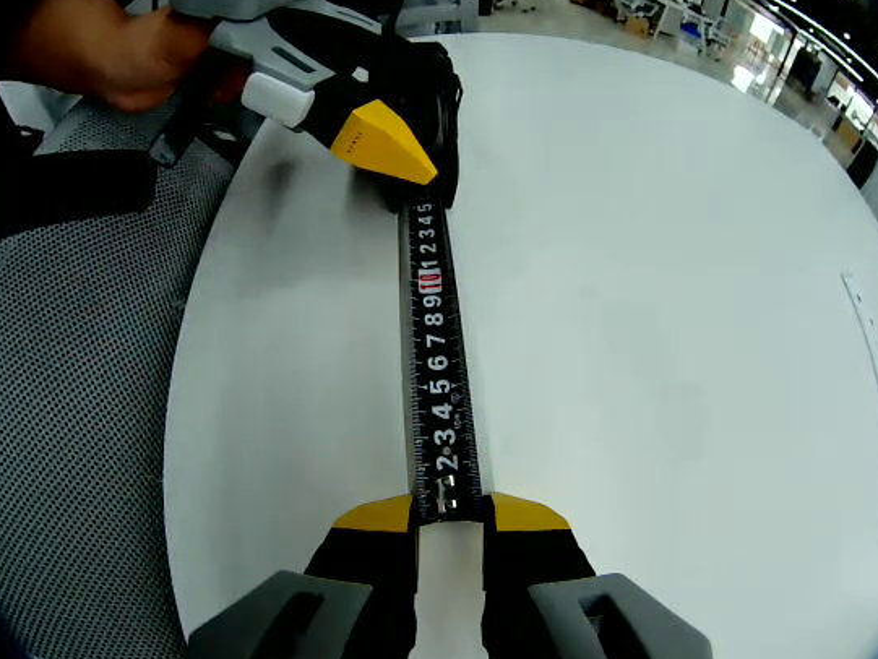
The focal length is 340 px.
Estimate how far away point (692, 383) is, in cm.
14.3
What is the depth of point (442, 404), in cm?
12.0
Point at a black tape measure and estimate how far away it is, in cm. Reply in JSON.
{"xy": [442, 411], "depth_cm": 11.9}
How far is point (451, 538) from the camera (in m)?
0.120
